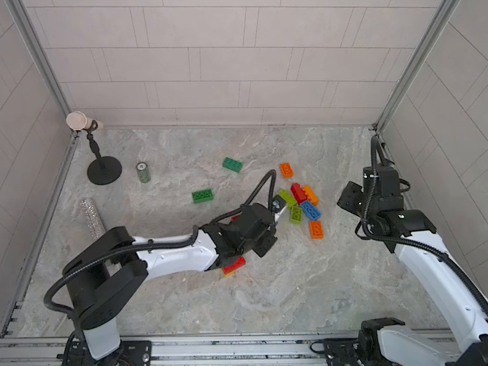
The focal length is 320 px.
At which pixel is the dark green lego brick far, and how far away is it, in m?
(228, 163), 1.087 m
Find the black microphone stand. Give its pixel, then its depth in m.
(105, 171), 1.066 m
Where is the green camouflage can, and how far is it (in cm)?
(142, 168), 100.8 cm
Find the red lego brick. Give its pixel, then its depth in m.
(301, 196), 0.988 m
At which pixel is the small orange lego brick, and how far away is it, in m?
(287, 172), 1.063 m
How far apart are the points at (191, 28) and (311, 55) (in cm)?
38.7
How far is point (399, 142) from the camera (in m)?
1.127
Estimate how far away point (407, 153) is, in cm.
108.5
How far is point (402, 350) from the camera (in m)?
0.578
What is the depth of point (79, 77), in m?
1.077
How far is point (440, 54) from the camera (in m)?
0.938
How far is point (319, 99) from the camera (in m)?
1.155
